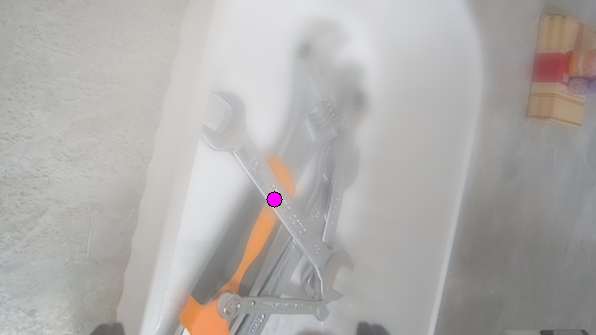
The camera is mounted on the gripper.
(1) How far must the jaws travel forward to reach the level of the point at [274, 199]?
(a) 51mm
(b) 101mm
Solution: (b) 101mm
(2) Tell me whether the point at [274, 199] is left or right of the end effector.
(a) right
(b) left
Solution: (a) right
